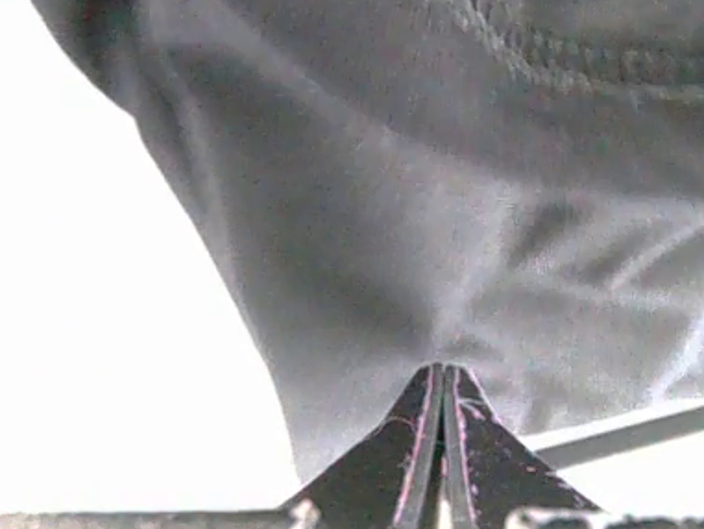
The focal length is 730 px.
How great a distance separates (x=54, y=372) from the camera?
6.92 inches

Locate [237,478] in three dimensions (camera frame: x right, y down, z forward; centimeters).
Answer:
(-3.5, 6.4, 22.0)

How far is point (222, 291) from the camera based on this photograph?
0.160 meters

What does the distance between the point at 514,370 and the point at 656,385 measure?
0.150 ft

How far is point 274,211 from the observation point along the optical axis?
134mm

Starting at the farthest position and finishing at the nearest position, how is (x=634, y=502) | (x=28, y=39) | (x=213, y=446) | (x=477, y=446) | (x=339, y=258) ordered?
(x=634, y=502) → (x=213, y=446) → (x=339, y=258) → (x=28, y=39) → (x=477, y=446)

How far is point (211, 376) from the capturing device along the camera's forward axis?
184mm

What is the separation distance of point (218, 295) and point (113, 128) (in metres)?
0.045

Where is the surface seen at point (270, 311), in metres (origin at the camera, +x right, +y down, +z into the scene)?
(-0.016, 0.010, 0.148)

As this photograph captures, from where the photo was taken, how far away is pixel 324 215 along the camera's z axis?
5.35 inches

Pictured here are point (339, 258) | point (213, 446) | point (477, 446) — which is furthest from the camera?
point (213, 446)

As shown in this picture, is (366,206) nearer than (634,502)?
Yes

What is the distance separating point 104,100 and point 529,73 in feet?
0.241

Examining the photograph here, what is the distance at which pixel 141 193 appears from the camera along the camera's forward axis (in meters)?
0.139

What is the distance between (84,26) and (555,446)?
171 mm

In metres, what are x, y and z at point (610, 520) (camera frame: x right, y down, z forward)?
(0.012, 0.012, 0.031)

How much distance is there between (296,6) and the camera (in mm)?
114

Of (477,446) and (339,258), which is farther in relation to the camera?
(339,258)

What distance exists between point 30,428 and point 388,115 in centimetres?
12.7

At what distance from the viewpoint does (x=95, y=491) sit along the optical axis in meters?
0.216

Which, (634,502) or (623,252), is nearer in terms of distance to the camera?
(623,252)

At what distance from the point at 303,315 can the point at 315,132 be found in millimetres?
41

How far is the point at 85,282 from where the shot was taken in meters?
0.156
